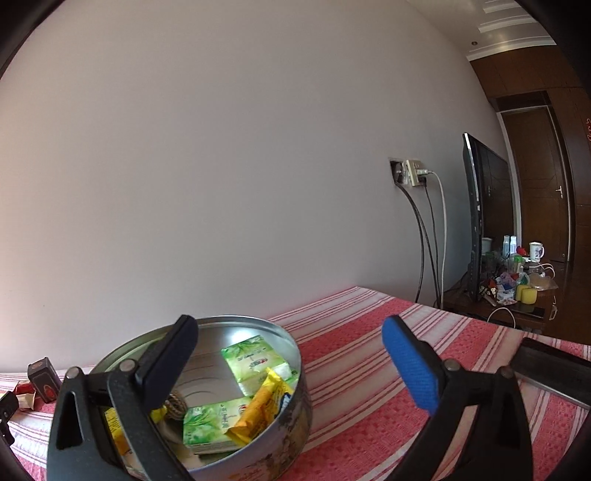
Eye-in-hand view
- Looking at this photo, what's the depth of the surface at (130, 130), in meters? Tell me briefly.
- The surface at (130, 130) has a depth from the camera of 0.292 m.
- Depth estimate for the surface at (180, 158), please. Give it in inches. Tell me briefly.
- The camera sees the surface at (180, 158) at a depth of 13.5 in.
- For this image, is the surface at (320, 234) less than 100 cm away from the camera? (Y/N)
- Y
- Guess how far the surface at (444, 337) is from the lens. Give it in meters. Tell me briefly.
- Relative to the camera, the surface at (444, 337) sits at a depth of 0.245 m.
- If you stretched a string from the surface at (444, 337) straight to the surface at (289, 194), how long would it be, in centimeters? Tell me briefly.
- Going straight from the surface at (444, 337) to the surface at (289, 194) covers 37.1 cm.
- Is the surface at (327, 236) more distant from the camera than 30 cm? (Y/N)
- Y
